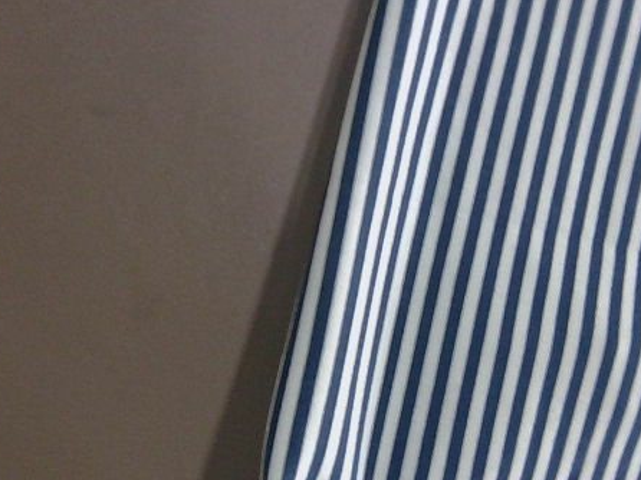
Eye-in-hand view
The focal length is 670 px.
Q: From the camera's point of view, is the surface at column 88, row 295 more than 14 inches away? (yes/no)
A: no
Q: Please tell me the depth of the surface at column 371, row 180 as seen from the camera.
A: 16 centimeters
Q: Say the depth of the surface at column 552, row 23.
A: 17 centimeters
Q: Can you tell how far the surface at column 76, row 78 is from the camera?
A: 14 centimeters
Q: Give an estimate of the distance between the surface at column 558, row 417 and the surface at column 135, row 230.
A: 11 centimeters
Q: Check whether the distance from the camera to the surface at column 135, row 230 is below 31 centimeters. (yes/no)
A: yes
